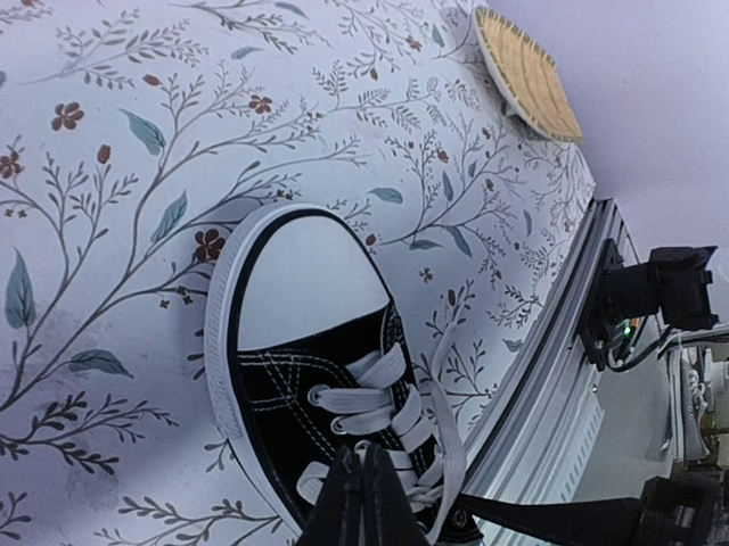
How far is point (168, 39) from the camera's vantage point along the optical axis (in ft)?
0.57

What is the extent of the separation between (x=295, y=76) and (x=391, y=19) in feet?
0.47

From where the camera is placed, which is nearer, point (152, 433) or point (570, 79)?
point (152, 433)

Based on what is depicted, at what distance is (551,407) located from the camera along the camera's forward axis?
0.30m

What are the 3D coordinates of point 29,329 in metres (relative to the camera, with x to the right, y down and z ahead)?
(-0.131, 0.024, 0.113)

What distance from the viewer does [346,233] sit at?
0.535 ft

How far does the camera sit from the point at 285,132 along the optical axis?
0.672 ft

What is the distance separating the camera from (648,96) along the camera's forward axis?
0.41 meters

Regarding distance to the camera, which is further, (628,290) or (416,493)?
(628,290)

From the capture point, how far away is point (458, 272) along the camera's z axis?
26.1 centimetres

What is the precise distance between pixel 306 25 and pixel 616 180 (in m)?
0.54

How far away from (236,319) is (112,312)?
0.185 feet

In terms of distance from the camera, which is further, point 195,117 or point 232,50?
point 232,50

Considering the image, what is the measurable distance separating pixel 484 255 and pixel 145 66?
0.26m

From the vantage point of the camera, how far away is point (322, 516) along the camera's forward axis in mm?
63

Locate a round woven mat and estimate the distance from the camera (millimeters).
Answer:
[526,74], 410 millimeters

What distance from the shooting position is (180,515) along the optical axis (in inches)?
5.10

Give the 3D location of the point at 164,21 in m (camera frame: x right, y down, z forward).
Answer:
(-0.113, -0.142, 0.173)
